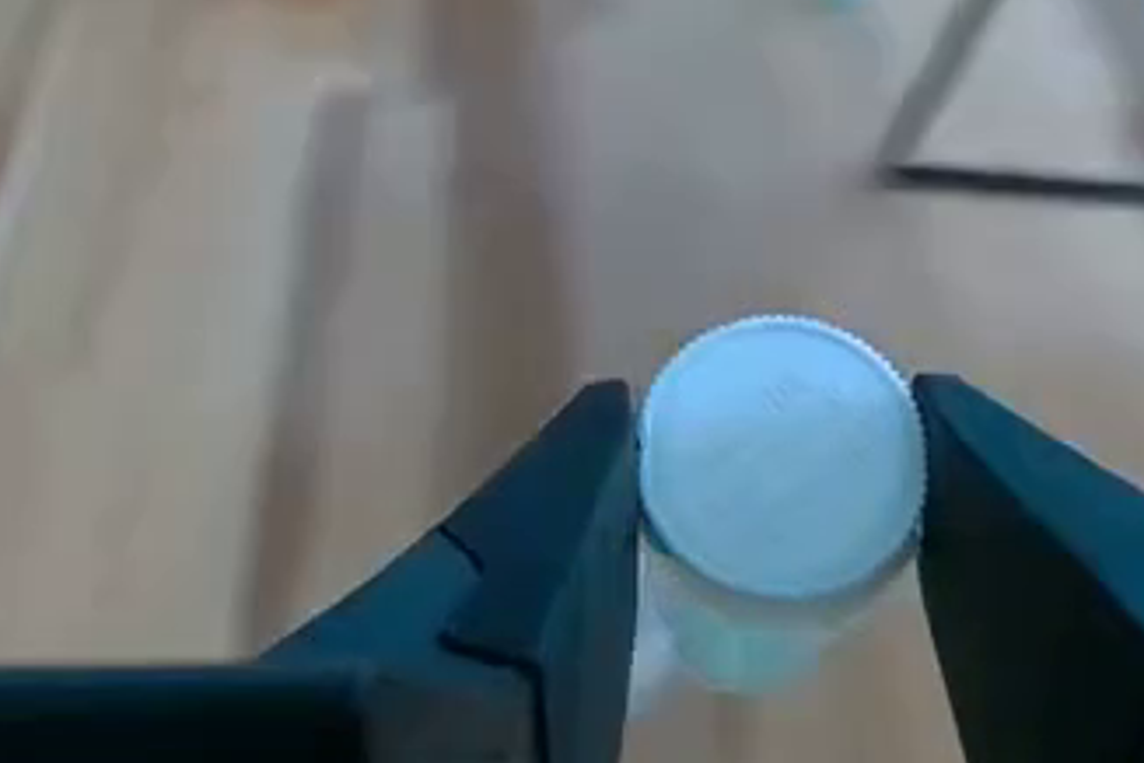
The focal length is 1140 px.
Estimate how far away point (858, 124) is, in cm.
43.1
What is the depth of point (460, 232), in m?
0.363
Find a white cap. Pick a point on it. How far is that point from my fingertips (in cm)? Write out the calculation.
Where the fingertips would meet: pixel (788, 430), depth ≈ 10.9 cm
White cap: pixel (778, 425), depth ≈ 9.9 cm
Ahead = object depth − fingertip depth = 9.9 − 10.9 = -1.0 cm
Right of the fingertips ≈ -0.2 cm
Down from the fingertips ≈ -0.2 cm
Distance = √(ahead² + right² + down²) = √((-1.0)² + (-0.2)² + (-0.2)²) = 1.0 cm
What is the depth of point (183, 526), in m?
0.290
